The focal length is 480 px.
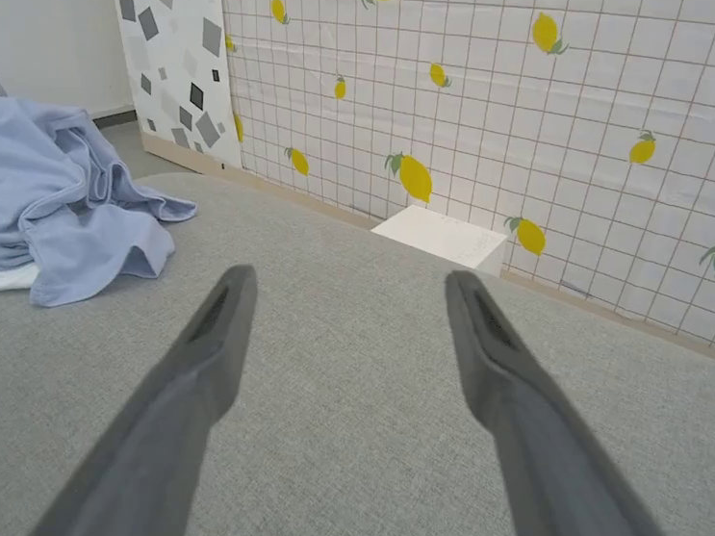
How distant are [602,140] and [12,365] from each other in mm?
816

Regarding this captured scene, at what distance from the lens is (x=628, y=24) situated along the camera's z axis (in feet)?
2.19

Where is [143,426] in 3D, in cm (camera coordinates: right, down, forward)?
(-3.2, 2.4, 7.2)

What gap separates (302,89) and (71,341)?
2.943ft

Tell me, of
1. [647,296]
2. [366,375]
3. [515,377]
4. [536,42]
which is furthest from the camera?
[647,296]

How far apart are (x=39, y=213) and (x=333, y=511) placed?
1.015 feet

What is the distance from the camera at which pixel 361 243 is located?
469mm

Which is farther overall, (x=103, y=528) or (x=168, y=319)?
(x=168, y=319)

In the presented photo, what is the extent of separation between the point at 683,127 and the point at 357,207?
26.05 inches

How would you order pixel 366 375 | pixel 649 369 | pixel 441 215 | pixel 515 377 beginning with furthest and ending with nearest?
1. pixel 441 215
2. pixel 649 369
3. pixel 366 375
4. pixel 515 377

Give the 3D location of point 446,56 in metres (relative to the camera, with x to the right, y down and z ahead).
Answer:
(0.163, -0.386, 0.847)

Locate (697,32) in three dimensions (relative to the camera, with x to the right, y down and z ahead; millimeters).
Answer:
(459, -318, 627)

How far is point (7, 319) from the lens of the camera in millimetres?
345

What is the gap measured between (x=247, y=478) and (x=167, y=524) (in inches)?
7.58

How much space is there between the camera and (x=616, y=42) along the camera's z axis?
0.69m

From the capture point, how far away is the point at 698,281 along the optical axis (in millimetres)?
768

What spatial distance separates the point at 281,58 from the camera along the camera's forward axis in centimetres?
108.3

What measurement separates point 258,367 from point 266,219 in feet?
0.75

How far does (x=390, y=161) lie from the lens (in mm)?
1027

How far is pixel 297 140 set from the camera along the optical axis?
1172 mm

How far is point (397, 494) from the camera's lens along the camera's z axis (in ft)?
0.80

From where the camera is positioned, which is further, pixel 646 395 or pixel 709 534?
pixel 646 395

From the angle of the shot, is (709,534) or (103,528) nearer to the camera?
(103,528)
